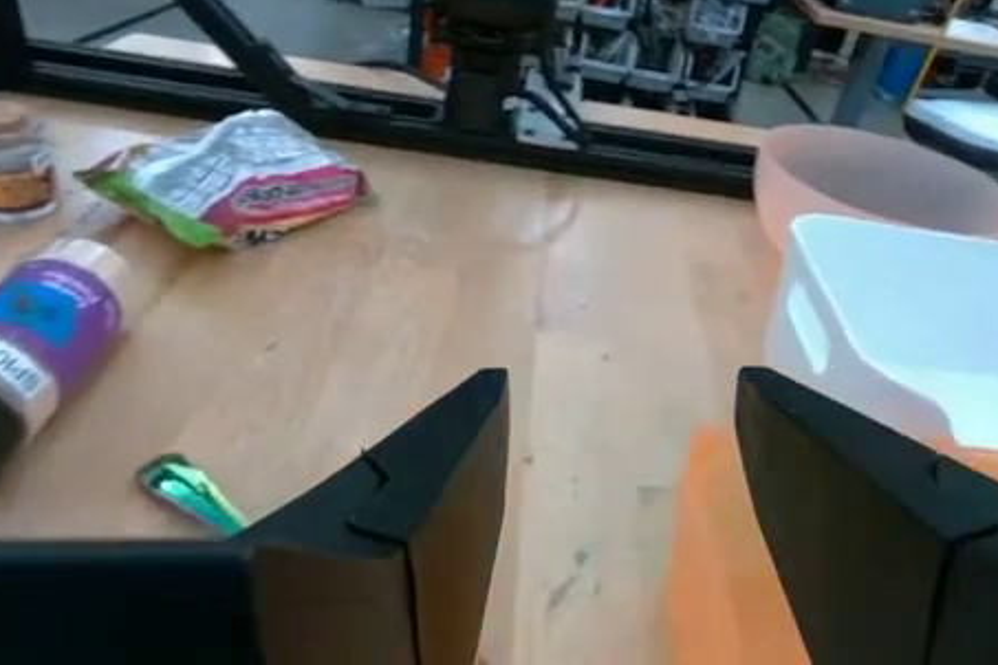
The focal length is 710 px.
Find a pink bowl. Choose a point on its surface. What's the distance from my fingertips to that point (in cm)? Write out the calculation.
Where the fingertips would meet: pixel (620, 394), depth ≈ 10.9 cm
Pink bowl: pixel (880, 183), depth ≈ 52.6 cm
Ahead = object depth − fingertip depth = 52.6 − 10.9 = 41.7 cm
Right of the fingertips ≈ 23.3 cm
Down from the fingertips ≈ -8.5 cm
Distance = √(ahead² + right² + down²) = √(41.7² + 23.3² + (-8.5)²) = 48.5 cm
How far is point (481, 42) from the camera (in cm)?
51.6
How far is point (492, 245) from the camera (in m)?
0.446
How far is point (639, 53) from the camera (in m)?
2.120
